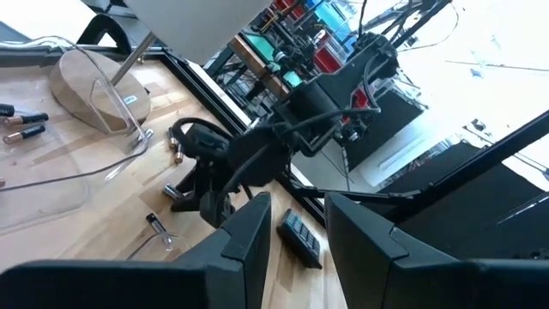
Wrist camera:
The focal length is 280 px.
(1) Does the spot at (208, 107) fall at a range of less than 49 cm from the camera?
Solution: no
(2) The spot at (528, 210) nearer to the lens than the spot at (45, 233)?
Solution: no
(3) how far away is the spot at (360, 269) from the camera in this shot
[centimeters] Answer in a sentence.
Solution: That's 7.4 cm.
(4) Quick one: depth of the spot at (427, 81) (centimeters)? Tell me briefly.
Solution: Looks like 449.4 cm.
